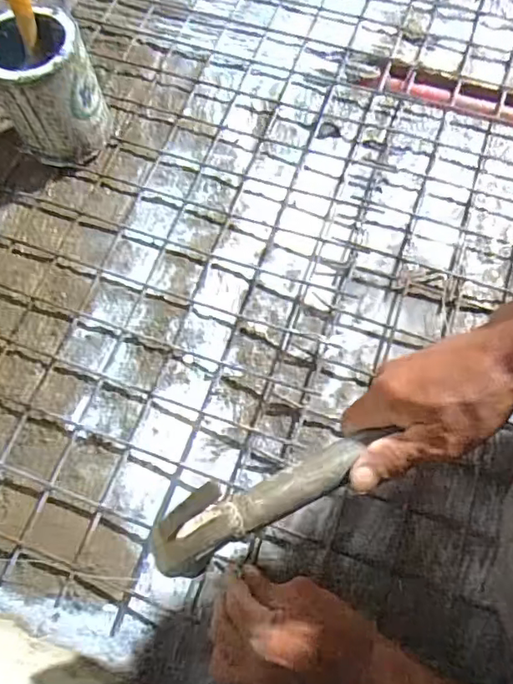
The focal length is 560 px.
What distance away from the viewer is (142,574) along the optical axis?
49.6 centimetres

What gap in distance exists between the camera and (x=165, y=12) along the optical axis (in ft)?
2.395

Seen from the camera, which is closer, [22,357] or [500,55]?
[22,357]

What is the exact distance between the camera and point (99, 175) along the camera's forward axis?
2.122 ft

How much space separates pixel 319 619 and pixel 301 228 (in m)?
0.399

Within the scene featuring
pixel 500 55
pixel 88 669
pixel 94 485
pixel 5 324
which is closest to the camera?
pixel 88 669

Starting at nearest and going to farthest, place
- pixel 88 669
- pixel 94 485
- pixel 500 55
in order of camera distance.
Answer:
pixel 88 669
pixel 94 485
pixel 500 55

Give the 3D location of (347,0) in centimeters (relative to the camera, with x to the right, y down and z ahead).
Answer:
(12.1, -45.5, 72.3)

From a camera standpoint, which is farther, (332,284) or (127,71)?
(127,71)

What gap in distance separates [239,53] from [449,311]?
425 millimetres

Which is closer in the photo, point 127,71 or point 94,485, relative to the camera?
point 94,485

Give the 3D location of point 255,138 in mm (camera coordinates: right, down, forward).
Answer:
(-2, -245, 660)

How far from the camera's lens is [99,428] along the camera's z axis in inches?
21.52

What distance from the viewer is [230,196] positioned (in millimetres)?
642

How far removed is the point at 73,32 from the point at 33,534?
48.6 centimetres

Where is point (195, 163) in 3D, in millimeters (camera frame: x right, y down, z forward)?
(-72, -213, 654)

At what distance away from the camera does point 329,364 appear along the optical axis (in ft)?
1.850

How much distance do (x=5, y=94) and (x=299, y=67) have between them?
0.354m

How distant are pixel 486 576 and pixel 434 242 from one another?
33.7 centimetres

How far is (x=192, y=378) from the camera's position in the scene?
0.563m

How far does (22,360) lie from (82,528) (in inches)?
7.05

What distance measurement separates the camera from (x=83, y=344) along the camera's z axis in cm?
57.7

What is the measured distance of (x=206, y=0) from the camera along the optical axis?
0.734 meters
